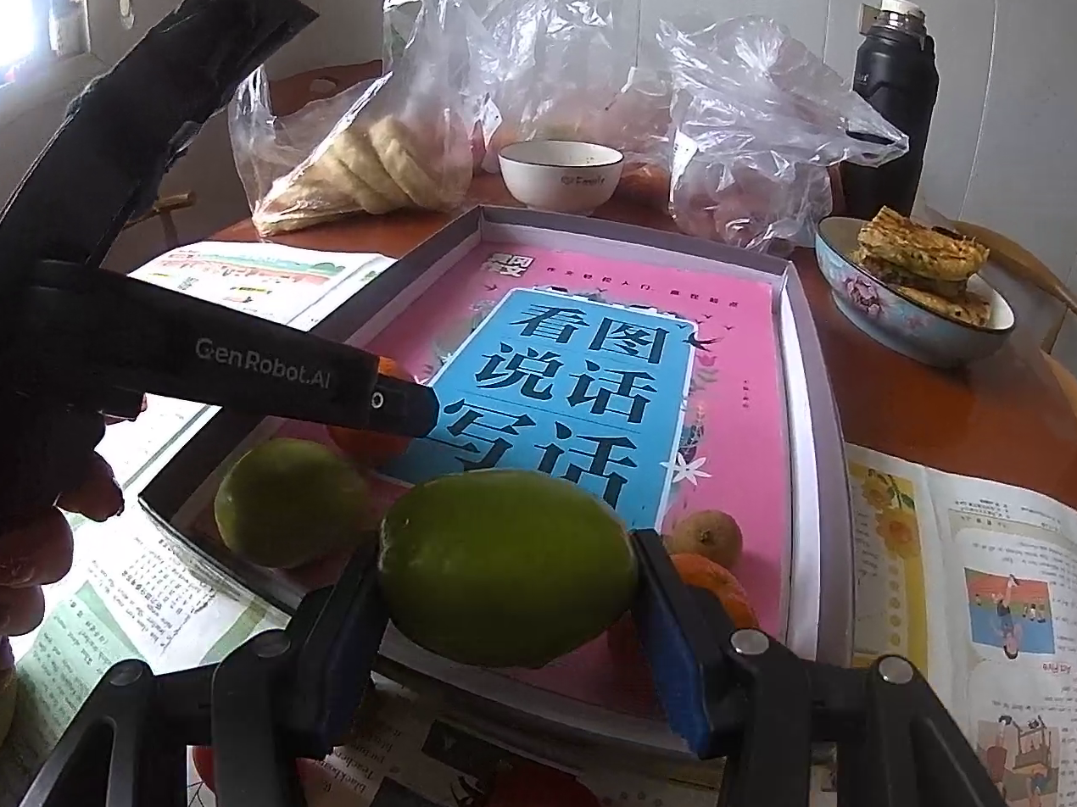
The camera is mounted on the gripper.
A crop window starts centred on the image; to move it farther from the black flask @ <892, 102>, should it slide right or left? left
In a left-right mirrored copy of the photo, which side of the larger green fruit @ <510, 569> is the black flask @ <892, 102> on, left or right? left
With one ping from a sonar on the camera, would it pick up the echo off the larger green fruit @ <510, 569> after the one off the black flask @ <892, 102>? no
